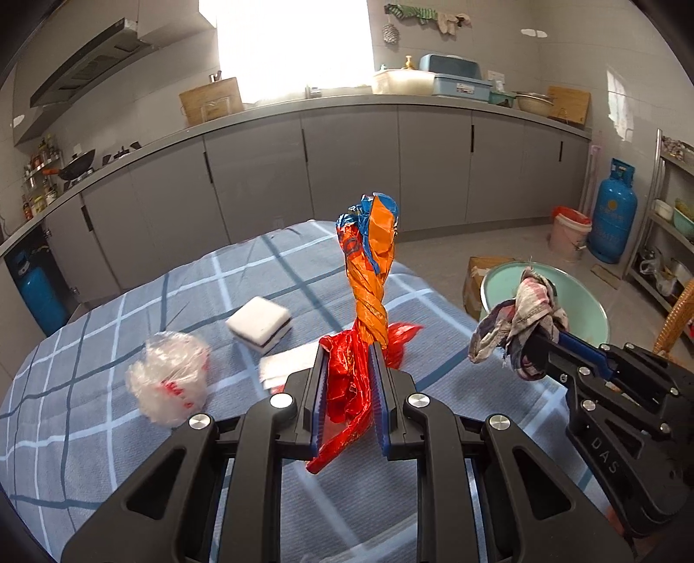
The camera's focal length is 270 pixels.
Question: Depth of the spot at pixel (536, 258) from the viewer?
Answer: 48.0 inches

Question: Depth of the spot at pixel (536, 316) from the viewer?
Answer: 5.1 inches

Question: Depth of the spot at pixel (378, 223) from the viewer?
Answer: 6.2 inches

